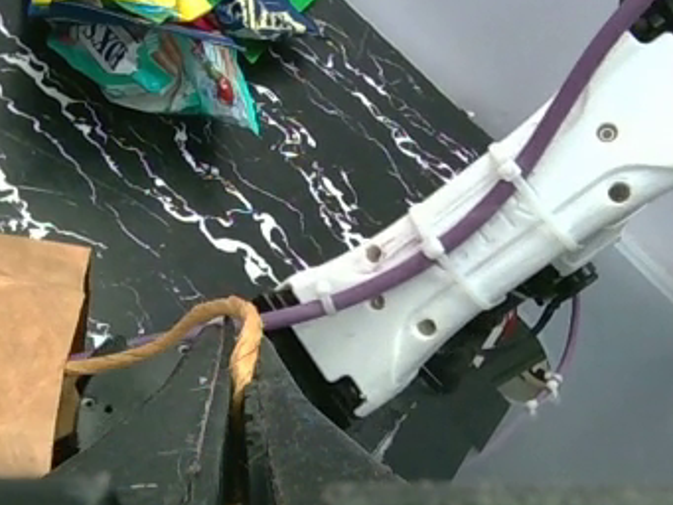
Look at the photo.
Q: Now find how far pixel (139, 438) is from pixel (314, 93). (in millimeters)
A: 671 millimeters.
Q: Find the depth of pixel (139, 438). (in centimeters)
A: 8.9 centimeters.
